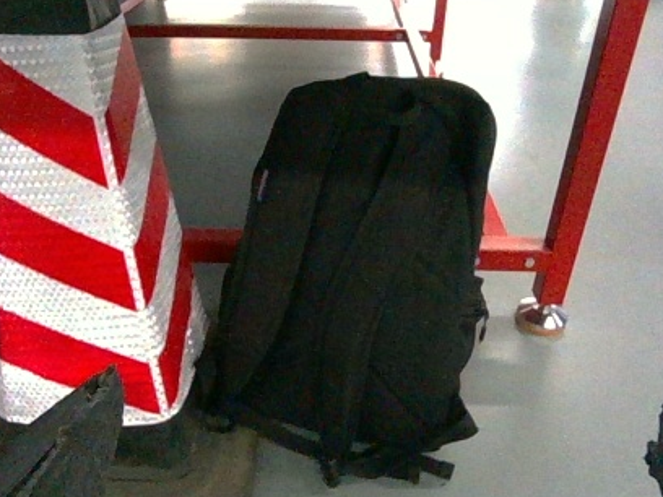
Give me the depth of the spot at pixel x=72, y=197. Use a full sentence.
The camera sees the spot at pixel x=72, y=197 at a depth of 586 millimetres.
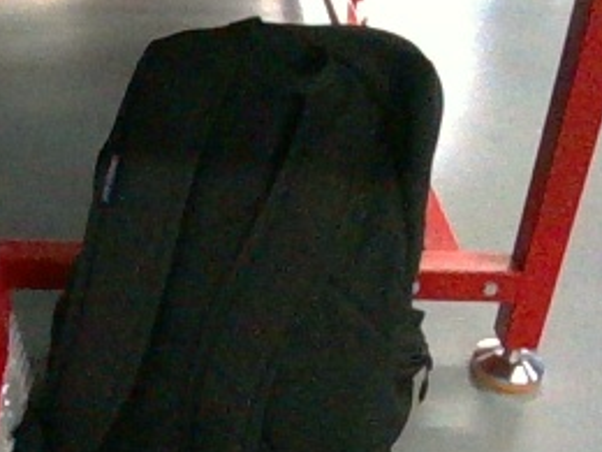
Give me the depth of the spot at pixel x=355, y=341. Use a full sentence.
The camera sees the spot at pixel x=355, y=341 at a depth of 726 millimetres.
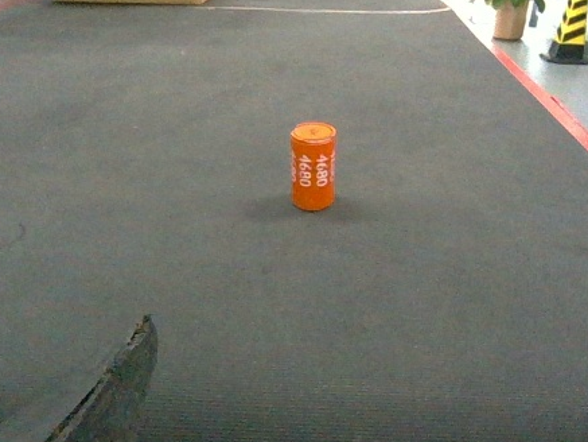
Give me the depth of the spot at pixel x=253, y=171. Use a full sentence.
The camera sees the spot at pixel x=253, y=171 at a depth of 640 millimetres.
